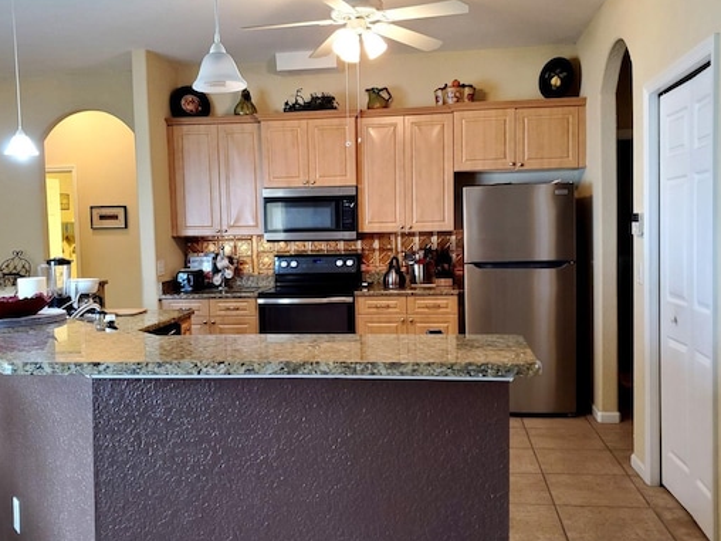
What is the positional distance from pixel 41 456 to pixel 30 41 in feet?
11.2

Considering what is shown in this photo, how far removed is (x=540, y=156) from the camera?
438cm

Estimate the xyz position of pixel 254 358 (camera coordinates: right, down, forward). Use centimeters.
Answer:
(-26, 21, 141)

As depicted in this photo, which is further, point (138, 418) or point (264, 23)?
point (264, 23)

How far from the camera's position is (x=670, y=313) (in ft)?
9.24

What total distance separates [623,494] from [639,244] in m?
1.29

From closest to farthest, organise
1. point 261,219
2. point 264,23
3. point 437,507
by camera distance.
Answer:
point 437,507 < point 264,23 < point 261,219

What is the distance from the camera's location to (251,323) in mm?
4439

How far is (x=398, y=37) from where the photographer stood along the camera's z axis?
3.22 meters

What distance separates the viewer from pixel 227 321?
445cm

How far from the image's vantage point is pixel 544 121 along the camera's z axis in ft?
14.3

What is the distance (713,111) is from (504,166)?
7.36 feet

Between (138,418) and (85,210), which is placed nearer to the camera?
(138,418)

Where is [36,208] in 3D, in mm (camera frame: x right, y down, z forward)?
(-2914, -562, 5156)

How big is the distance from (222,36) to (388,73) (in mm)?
1393

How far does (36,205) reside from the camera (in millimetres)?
5155

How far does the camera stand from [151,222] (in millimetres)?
4470

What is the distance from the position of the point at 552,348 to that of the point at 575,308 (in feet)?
1.06

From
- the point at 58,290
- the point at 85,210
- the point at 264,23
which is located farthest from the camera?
the point at 85,210

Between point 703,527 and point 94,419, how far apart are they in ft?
8.29

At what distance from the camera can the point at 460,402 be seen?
1470 mm

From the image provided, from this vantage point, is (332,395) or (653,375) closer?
(332,395)

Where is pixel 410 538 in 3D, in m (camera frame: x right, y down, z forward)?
(0.13, 0.69, 1.51)
